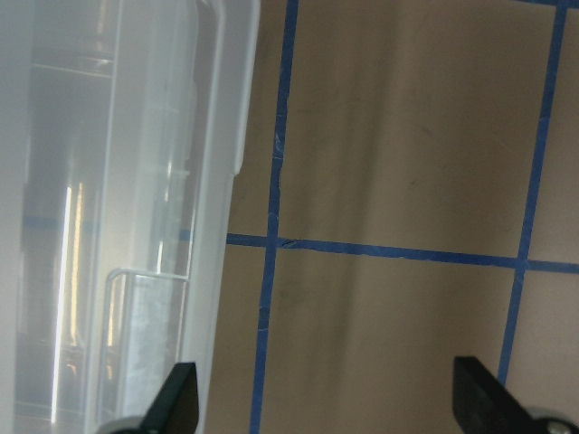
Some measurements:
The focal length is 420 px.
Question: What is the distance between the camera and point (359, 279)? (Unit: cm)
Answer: 39.4

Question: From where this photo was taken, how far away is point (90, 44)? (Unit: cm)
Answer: 35.0

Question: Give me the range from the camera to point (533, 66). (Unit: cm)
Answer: 37.6

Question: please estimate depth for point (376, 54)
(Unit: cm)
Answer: 36.7

